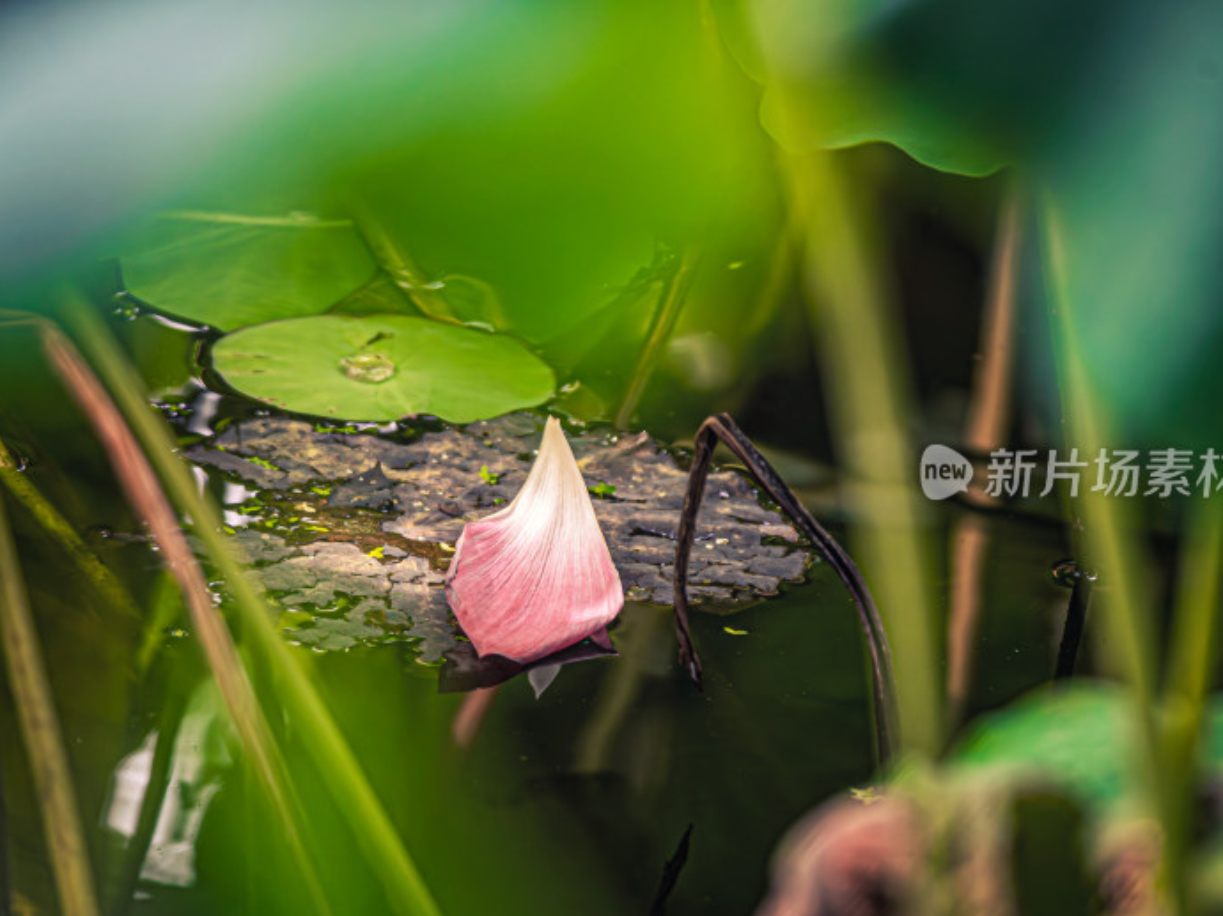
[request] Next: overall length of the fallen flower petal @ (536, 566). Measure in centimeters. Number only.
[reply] 10.3
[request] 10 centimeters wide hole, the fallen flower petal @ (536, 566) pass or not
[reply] yes
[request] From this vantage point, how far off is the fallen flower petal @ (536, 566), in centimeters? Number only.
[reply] 61.1
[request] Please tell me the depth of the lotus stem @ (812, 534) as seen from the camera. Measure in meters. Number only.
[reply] 0.522
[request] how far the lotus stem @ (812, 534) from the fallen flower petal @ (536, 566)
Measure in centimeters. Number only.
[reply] 13.8
